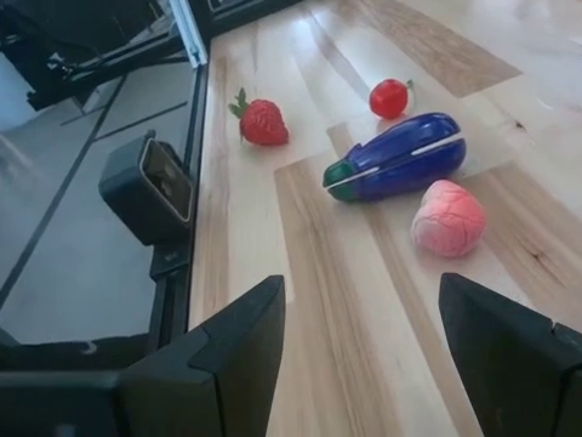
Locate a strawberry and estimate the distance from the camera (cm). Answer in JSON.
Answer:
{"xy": [261, 121], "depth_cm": 27.7}

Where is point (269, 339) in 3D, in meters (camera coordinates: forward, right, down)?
(0.087, -0.004, 0.026)

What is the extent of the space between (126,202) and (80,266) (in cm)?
181.4

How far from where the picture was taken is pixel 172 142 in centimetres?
35.7

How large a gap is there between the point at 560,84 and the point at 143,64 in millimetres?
545

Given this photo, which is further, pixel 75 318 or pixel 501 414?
pixel 75 318

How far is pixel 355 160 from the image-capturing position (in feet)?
0.641

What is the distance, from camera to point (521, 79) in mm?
239

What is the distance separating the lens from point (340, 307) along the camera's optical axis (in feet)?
0.548

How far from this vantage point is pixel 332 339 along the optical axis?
0.516ft

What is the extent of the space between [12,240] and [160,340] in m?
2.520

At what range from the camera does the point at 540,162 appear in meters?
0.183

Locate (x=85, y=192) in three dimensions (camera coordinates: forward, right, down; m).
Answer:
(2.377, -1.177, -0.150)

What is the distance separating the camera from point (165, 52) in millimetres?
578

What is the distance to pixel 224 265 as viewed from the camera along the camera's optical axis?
214 mm

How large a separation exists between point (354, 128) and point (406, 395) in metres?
0.182

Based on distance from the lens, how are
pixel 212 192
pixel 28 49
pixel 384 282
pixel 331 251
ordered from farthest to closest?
pixel 28 49, pixel 212 192, pixel 331 251, pixel 384 282

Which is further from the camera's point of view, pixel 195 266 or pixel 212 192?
pixel 212 192
